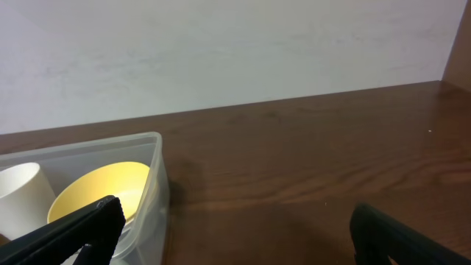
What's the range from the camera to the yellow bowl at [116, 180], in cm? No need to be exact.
It's roughly 32 centimetres from the lens.
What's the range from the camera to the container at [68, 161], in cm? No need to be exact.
It's roughly 32 centimetres from the lens.
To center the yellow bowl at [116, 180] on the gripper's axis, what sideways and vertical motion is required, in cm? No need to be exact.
Go 16 centimetres to the left and 12 centimetres down.
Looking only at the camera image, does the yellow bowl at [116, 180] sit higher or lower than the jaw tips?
In the camera image, the yellow bowl at [116, 180] appears higher than the jaw tips.
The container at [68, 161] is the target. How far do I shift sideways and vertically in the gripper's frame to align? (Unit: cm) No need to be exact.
In gripper coordinates, pointing the fingers straight at the container at [68, 161] calls for a shift of 23 centimetres to the left and 10 centimetres down.
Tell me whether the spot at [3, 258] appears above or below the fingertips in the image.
In the image, the spot at [3, 258] is below the fingertips.
